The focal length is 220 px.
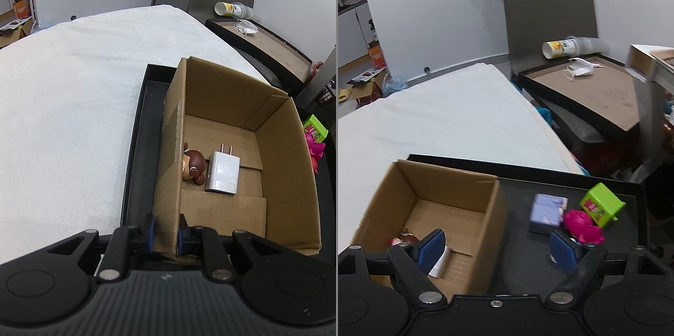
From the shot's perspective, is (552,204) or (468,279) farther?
(552,204)

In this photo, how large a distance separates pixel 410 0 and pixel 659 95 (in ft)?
4.821

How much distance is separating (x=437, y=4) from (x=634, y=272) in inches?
63.15

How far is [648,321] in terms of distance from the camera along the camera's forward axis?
38 mm

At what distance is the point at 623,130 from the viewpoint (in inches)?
15.89

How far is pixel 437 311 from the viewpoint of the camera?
48 millimetres

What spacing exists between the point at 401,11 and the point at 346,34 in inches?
54.73

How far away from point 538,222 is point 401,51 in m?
1.510

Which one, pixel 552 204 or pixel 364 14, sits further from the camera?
pixel 364 14

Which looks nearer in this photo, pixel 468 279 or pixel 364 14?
pixel 468 279

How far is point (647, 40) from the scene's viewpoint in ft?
1.828

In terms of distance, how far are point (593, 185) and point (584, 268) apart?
289mm

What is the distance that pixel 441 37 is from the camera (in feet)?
4.300

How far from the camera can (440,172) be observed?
0.281 meters

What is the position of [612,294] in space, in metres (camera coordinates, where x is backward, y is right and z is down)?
(-0.053, 0.032, 0.037)

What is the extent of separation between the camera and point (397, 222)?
11.74 inches

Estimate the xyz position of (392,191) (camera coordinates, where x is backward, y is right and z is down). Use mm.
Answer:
(-283, -159, 31)

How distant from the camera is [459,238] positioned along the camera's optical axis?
30.3cm

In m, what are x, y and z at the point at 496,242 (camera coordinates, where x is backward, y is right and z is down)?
(-0.262, -0.012, 0.091)

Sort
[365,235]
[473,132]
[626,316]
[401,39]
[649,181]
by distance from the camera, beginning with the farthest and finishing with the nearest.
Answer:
[401,39]
[649,181]
[473,132]
[365,235]
[626,316]

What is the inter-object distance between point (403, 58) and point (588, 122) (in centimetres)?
138.3

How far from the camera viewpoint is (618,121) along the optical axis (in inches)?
19.05

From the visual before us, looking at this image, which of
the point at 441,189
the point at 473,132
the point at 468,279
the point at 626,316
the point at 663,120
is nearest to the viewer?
the point at 626,316
